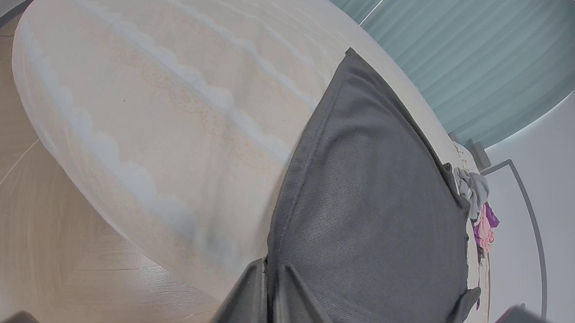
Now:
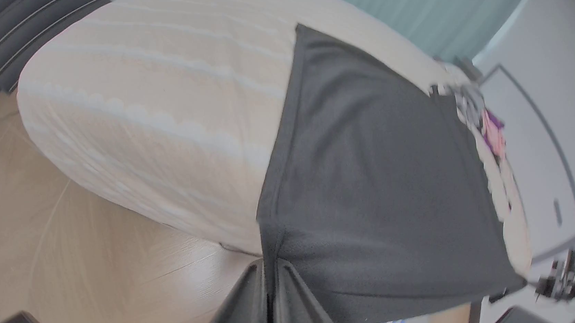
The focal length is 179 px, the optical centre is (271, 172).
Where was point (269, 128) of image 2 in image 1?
[248, 211]
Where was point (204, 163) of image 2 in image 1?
[143, 229]
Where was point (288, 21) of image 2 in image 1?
[327, 52]
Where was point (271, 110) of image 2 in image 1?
[262, 179]
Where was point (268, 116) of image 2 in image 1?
[254, 189]
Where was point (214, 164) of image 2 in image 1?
[156, 236]
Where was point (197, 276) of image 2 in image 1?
[138, 283]
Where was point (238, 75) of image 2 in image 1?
[237, 108]
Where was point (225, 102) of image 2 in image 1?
[200, 148]
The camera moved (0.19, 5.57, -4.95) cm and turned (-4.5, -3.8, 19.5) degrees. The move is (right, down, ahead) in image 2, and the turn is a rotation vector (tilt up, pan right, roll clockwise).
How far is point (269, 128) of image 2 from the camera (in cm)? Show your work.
Match in image 1: (248, 211)
Lens distortion: small
With the camera's turn undone = (248, 211) rotated by (4.5, 3.8, -19.5) degrees = (272, 200)
Parallax in y = 200 − 128 = 72 px
Pixels from centre = 200 − 172 = 28 px
Depth = (focal length × move down − pixels from centre × move ahead) / parallax = (179 × 5.57 − 28 × (-4.95)) / 72 = (997.03 − (-138.6)) / 72 = 1135.63 / 72 = 15.8 cm
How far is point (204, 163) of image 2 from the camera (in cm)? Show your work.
Match in image 1: (143, 229)
Lens distortion: too large to triangulate
Depth ≈ 14.6 cm
